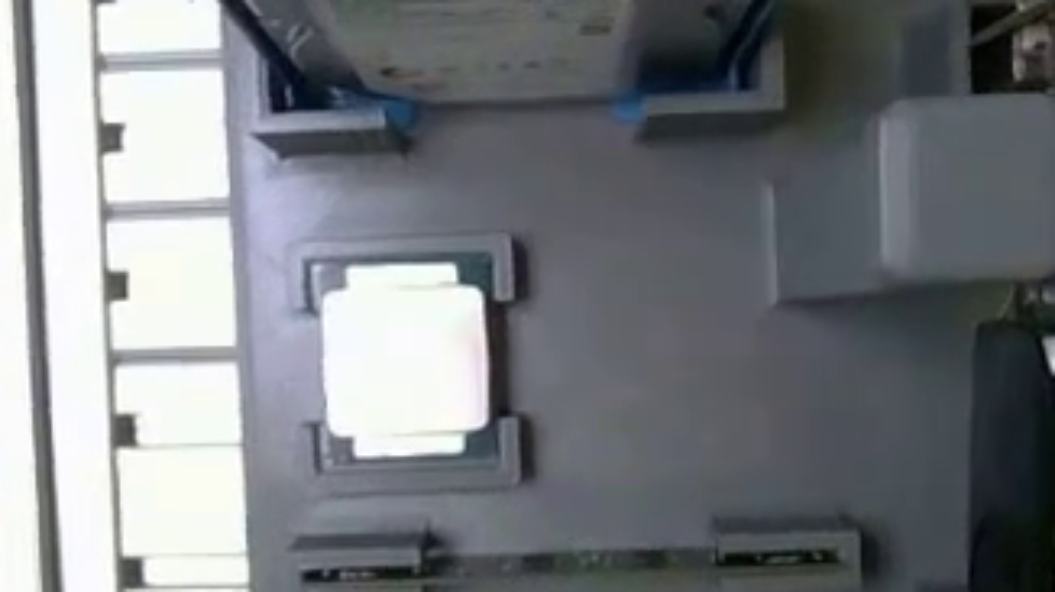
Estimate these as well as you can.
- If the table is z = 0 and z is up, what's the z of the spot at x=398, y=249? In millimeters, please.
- About 19mm.
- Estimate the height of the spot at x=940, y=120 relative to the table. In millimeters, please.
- About 148mm.
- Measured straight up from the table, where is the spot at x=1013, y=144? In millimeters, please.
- About 149mm.
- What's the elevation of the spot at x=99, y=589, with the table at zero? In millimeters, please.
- About 0mm.
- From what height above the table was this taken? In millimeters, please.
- About 350mm.
